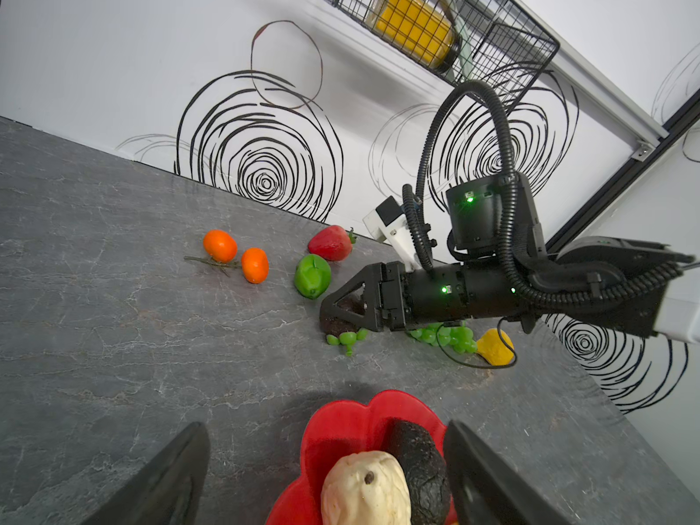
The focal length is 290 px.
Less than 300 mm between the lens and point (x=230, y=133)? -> No
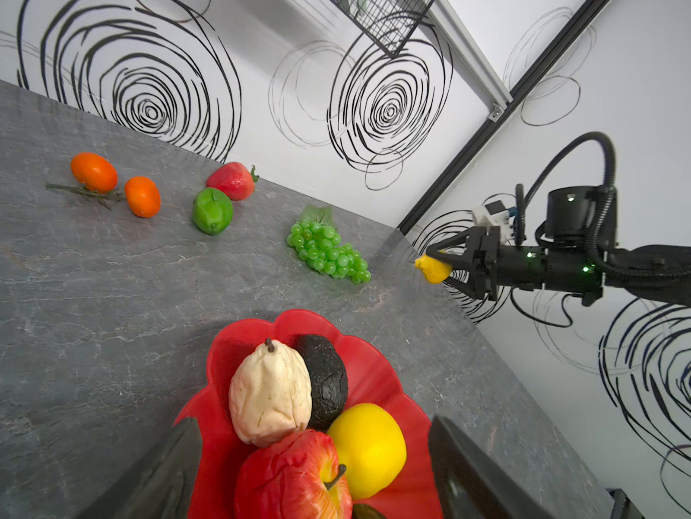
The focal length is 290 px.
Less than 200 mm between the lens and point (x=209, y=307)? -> No
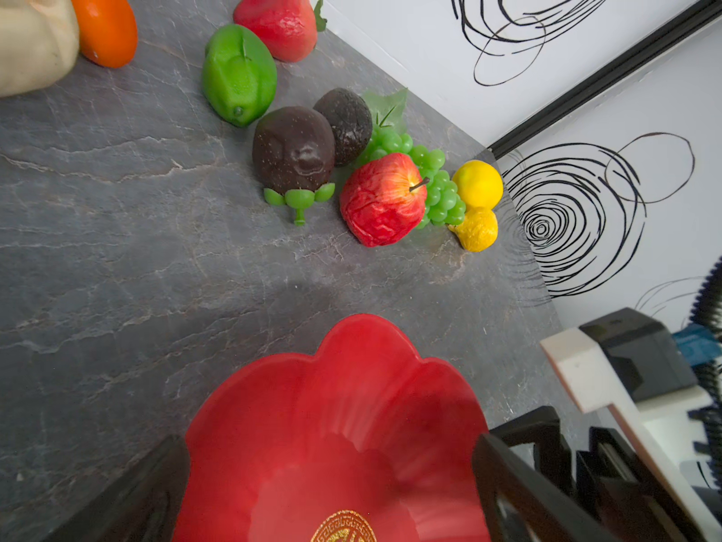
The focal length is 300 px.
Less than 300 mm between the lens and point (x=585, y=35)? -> No
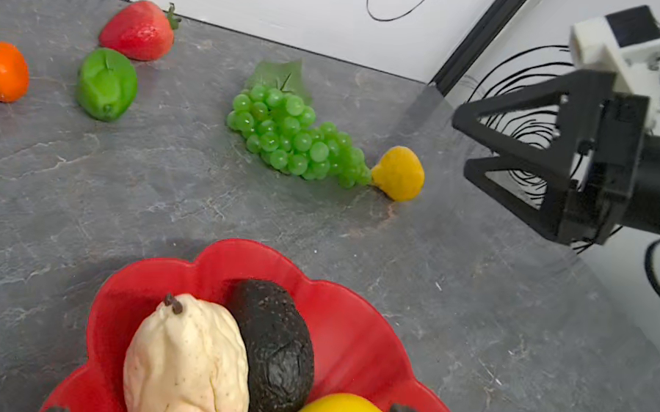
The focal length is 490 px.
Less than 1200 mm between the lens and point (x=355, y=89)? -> Yes
